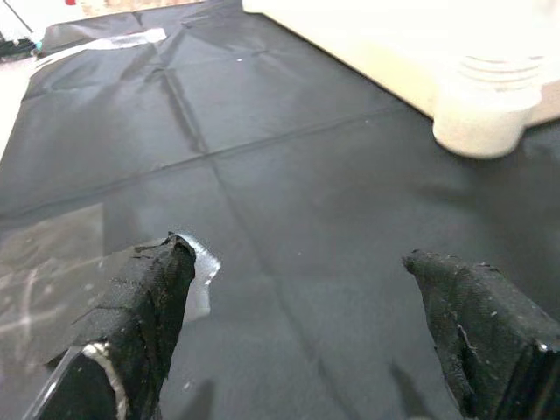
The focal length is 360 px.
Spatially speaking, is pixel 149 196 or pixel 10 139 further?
pixel 10 139

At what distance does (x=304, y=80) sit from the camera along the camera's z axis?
1.232ft

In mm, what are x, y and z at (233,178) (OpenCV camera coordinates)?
(-37, -23, 262)

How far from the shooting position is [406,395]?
5.73 inches

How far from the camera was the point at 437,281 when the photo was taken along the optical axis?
8.9cm

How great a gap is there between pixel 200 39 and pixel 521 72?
416 millimetres

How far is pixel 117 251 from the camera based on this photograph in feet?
0.72

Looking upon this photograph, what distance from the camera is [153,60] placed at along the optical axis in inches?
17.92

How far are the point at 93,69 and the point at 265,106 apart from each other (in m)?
0.26

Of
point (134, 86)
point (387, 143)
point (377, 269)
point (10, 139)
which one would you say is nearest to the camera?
point (377, 269)

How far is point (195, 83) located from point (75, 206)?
203 millimetres

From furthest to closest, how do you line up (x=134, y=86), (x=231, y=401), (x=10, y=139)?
(x=134, y=86)
(x=10, y=139)
(x=231, y=401)

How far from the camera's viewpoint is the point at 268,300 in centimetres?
18.4

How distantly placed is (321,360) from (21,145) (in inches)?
13.08

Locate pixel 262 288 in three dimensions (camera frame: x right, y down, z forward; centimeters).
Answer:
(-1.1, 4.2, 19.0)

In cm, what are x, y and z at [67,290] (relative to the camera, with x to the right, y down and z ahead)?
(-12.2, 4.5, 20.0)

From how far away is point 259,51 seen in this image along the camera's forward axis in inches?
17.73

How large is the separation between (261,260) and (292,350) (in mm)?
56

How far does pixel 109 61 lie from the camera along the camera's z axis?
465 millimetres

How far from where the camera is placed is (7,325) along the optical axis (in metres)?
0.18

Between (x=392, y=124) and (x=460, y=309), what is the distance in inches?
9.71

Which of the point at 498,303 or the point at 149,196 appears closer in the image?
the point at 498,303

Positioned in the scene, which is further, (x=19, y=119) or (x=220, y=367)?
(x=19, y=119)
